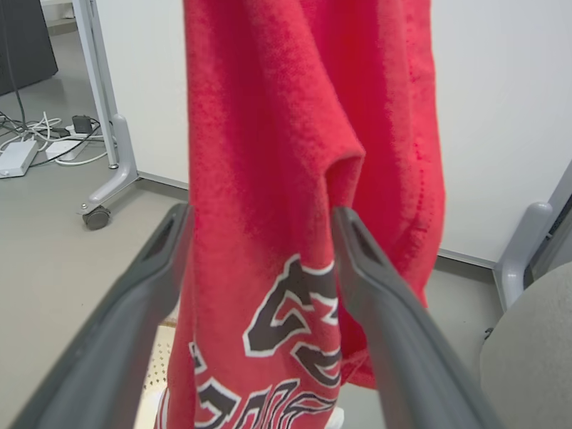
Determine the distance from the point at (234, 338) to the point at (552, 249). Answer in m.
approx. 0.77m
Determine the distance from the point at (240, 307) to the point at (154, 199). Answer in m.
approx. 0.91m
Determine the distance from the point at (57, 283) to the point at (75, 185). Answer in m.
approx. 0.40m
Looking at this photo, what's the depth of the point at (240, 307)? Answer in m.
approx. 0.13m
What's the distance to the point at (234, 338) from the camera position? Answer in m.
approx. 0.14m
For this photo, is the point at (57, 283) or the point at (154, 199) closer to the camera?
the point at (57, 283)
